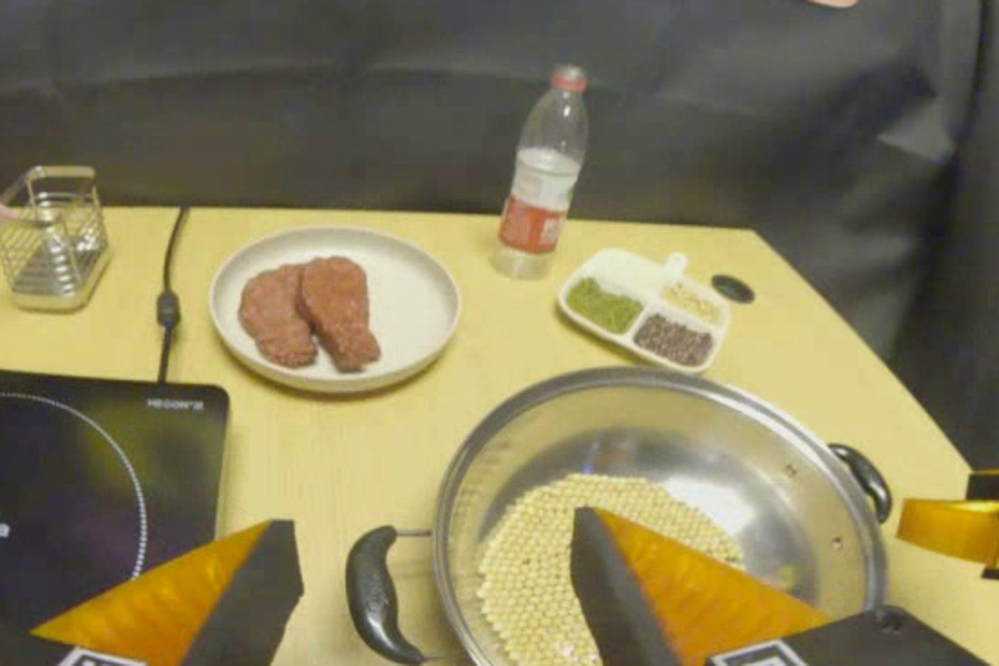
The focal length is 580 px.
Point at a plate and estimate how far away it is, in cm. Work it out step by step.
Location: (411, 286)
Opposite edges: (210, 310), (460, 310)
Size in pixels = 460 - 210 = 250 px
Real size ≈ 21.0 cm
Depth = focal length * real size / size in pixels = 580 * 21.0 / 250 = 48.7 cm
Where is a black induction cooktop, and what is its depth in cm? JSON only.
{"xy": [17, 485], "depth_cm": 24.7}
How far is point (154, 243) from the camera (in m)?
0.56
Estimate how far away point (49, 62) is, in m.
0.48
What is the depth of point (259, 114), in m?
0.57
